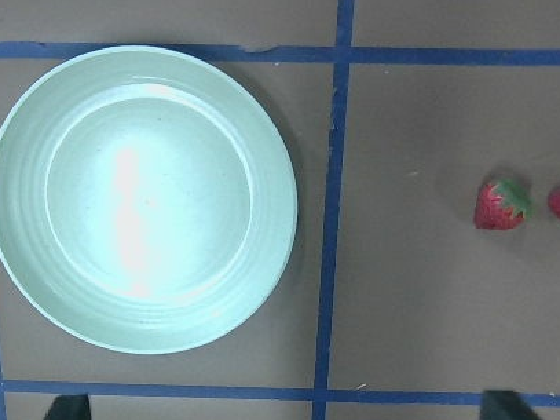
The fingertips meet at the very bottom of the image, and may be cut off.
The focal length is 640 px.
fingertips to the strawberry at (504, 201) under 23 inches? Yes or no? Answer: yes
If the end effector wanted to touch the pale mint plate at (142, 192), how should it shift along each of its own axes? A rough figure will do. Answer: left 3 inches, up 1 inch, forward 11 inches
